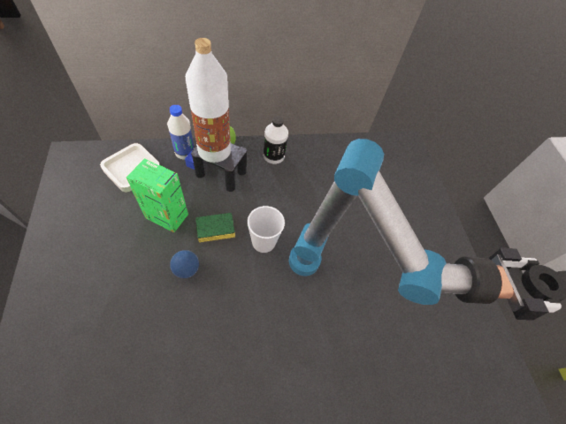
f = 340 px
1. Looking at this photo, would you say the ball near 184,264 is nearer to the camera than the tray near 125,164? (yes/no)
Yes
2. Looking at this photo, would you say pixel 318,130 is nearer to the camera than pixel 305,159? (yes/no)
No
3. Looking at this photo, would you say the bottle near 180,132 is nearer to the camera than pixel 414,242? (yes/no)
No
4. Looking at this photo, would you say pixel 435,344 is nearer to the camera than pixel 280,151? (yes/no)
Yes
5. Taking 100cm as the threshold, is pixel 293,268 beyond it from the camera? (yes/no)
No
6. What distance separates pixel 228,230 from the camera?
Looks like 87.6cm.
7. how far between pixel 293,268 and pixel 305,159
approx 37.6cm
